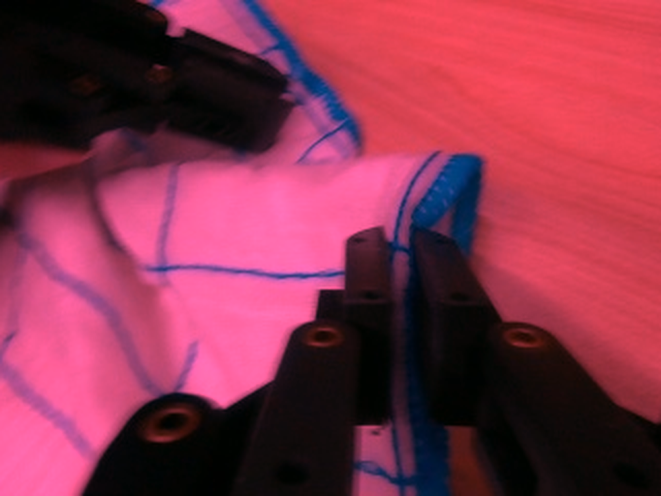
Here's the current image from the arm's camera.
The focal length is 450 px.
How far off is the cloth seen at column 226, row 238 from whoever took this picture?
12.9 cm.
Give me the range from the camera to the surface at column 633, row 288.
10.8 cm.
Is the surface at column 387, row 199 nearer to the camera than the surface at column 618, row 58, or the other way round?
The surface at column 387, row 199.
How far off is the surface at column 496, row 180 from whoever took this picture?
13.5 cm.
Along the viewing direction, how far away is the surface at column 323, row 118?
16.8 cm.
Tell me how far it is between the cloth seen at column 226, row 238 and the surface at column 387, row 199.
5.0 cm.
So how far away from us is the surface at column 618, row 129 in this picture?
13.0 cm.
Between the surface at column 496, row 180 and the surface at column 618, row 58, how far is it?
6.0 cm.
